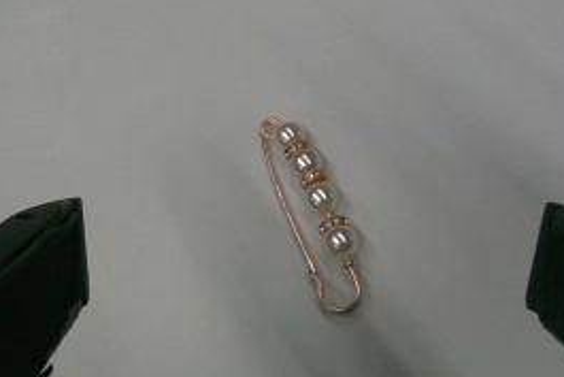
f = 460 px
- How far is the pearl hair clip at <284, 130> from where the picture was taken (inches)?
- Somewhere near 6.9 inches.
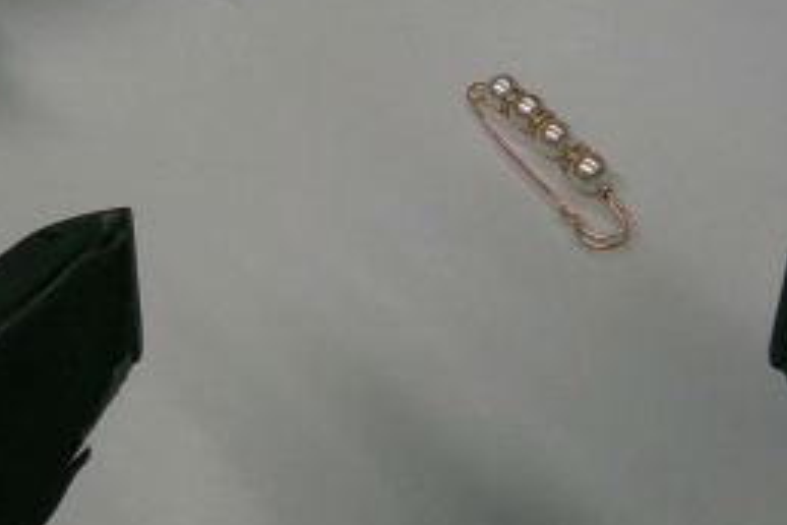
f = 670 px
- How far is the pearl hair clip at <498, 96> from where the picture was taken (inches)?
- Somewhere near 8.5 inches.
